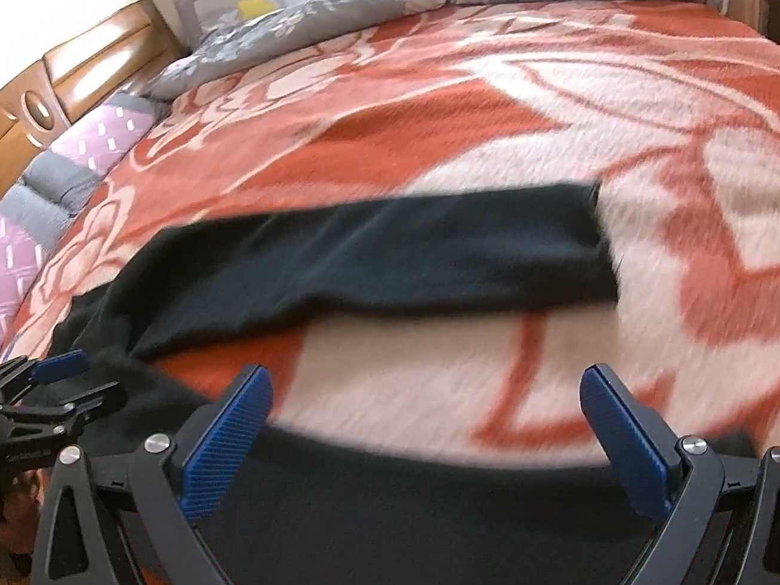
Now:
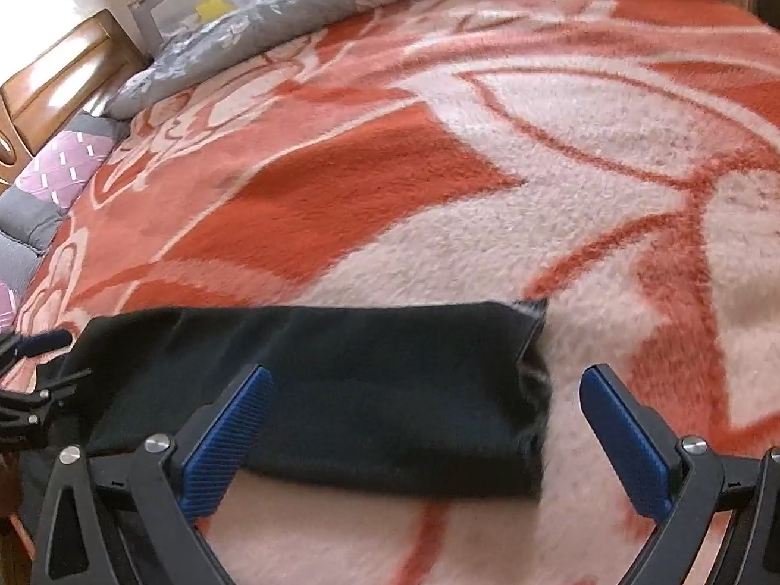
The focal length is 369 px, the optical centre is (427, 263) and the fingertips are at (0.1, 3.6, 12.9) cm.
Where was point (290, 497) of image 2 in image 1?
[391, 335]
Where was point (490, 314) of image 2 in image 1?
[560, 190]
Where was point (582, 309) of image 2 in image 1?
[623, 193]
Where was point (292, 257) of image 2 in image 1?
[379, 174]
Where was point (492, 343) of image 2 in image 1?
[565, 206]
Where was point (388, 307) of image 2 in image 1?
[477, 192]
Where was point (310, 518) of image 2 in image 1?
[411, 351]
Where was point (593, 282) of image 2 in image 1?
[629, 179]
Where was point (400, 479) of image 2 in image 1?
[502, 296]
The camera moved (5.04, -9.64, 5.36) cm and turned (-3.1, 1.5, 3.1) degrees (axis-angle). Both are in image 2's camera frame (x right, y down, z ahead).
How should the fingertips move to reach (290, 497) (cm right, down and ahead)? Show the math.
Same point in image 1: (391, 335)
Lens distortion: too large to triangulate
Estimated depth ≈ 16.2 cm
Right of the camera ≈ -7.5 cm
Down from the camera ≈ 12.8 cm
From the fingertips = (right, down, depth) − fingertips = (-7.5, 12.8, 16.2) − (0.1, 3.6, 12.9) = (-7.6, 9.2, 3.3) cm
Between the fingers? no
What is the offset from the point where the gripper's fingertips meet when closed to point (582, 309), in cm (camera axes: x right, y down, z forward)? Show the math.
Same point in image 1: (623, 193)
Lens distortion: too large to triangulate
Estimated depth ≈ 18.6 cm
Right of the camera ≈ 8.4 cm
Down from the camera ≈ 2.5 cm
From the fingertips = (right, down, depth) − fingertips = (8.4, 2.5, 18.6) − (0.1, 3.6, 12.9) = (8.3, -1.1, 5.7) cm
Between the fingers? no
